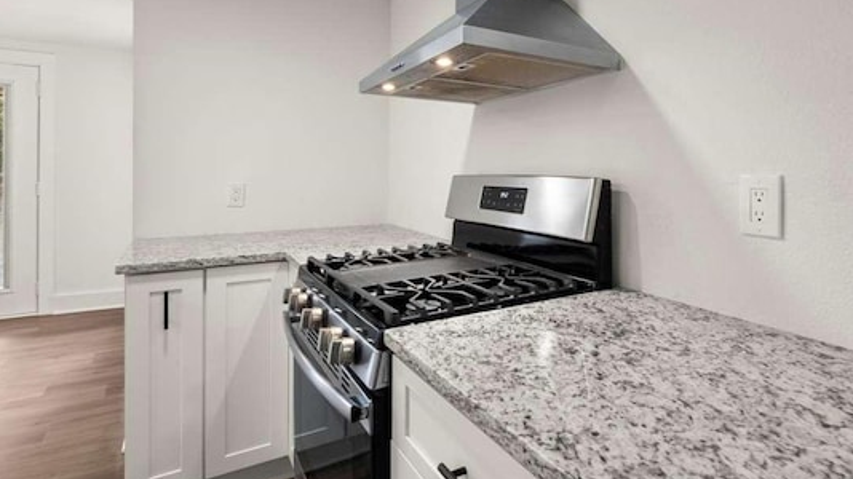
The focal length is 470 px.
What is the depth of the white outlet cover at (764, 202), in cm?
93.8
